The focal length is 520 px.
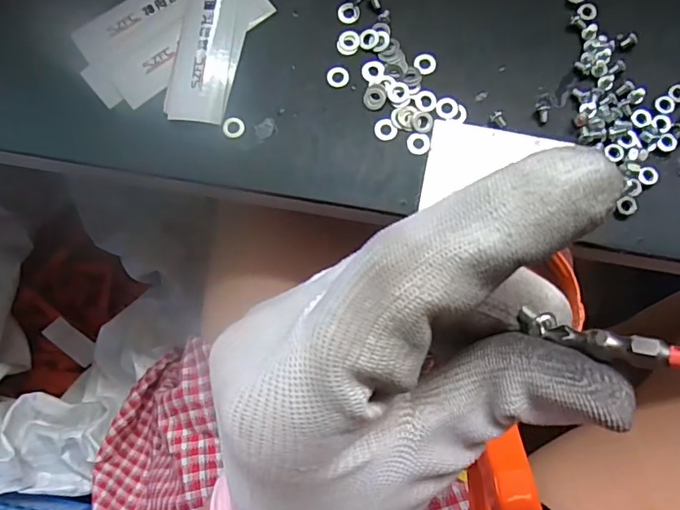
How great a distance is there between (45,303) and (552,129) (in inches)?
25.39

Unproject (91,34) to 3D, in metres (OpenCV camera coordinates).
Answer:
(-0.139, -0.124, 0.295)

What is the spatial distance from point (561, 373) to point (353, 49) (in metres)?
0.231

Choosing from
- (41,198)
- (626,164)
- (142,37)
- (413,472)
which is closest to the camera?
(413,472)

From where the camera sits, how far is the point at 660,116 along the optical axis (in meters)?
0.271

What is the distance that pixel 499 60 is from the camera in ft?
0.940

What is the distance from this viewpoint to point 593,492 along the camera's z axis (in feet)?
1.201

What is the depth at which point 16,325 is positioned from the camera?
2.099ft

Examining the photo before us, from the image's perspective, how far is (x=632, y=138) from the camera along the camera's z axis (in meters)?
0.268

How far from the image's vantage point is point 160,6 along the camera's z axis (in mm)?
298

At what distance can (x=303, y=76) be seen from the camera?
0.289 m

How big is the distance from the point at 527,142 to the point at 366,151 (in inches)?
3.36

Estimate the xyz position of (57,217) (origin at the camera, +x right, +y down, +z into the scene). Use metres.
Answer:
(-0.347, -0.046, 0.648)

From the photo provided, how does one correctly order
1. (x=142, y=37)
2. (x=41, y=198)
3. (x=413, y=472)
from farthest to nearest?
(x=41, y=198) → (x=142, y=37) → (x=413, y=472)

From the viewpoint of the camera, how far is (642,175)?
0.263 m

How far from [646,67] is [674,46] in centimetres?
2.3

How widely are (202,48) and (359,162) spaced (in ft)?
0.355

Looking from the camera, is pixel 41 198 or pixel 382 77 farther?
pixel 41 198

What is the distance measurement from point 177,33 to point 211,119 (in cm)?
5.5

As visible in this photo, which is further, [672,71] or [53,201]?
[53,201]

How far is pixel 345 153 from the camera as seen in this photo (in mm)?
279

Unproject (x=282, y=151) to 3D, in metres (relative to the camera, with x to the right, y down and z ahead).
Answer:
(-0.031, -0.056, 0.283)

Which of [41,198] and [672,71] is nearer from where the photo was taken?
[672,71]
